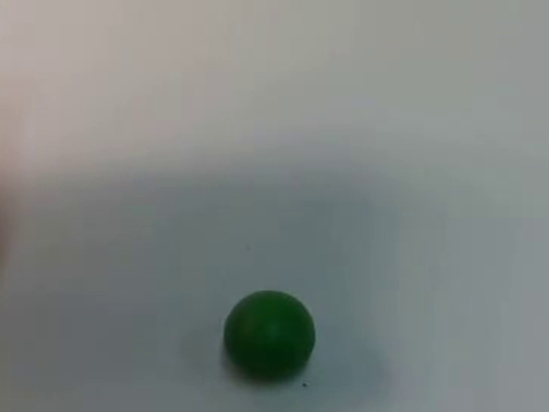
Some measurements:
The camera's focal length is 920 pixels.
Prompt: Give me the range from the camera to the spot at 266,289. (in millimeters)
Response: 495mm

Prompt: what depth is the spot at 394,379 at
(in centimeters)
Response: 45.1cm

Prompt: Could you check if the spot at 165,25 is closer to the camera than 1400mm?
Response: yes

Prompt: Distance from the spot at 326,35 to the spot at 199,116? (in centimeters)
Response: 11.6cm

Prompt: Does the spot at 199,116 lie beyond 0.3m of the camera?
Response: yes

